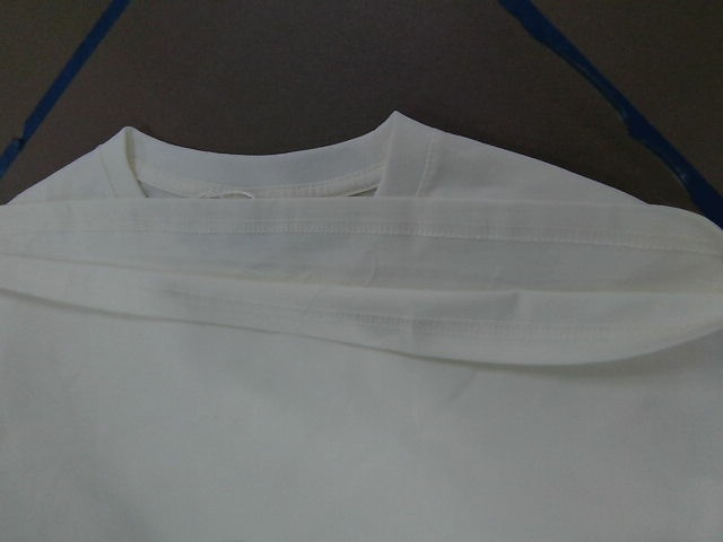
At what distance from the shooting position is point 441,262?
256 millimetres

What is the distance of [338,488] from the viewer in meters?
0.29

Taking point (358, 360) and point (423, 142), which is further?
point (358, 360)

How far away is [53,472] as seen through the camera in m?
0.36

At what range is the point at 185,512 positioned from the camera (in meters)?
0.33

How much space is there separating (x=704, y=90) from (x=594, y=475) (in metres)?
0.18

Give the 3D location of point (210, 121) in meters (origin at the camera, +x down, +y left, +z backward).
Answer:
(-0.084, 0.086, -0.296)

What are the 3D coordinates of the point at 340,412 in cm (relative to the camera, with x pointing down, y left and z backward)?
(7.9, 1.2, -28.6)

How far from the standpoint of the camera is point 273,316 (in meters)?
0.29

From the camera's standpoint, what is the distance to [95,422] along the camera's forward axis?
34.4 cm

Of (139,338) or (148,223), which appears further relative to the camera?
(139,338)

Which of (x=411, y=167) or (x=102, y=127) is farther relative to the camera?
(x=102, y=127)

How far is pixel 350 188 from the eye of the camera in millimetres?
271

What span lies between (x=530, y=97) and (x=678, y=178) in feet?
0.25

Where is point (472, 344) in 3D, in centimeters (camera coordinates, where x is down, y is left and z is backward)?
(3.7, -5.4, -25.5)

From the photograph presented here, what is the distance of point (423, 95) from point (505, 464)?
0.19 meters

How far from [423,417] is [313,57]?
198 millimetres

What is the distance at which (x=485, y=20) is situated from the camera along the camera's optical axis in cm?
25.1

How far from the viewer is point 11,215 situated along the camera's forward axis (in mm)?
342

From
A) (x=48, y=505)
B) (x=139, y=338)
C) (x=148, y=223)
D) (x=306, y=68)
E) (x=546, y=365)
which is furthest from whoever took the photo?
(x=48, y=505)

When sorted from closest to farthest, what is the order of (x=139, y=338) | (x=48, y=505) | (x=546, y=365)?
(x=546, y=365), (x=139, y=338), (x=48, y=505)

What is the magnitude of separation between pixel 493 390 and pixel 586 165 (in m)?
0.12

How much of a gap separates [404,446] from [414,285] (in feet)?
0.28
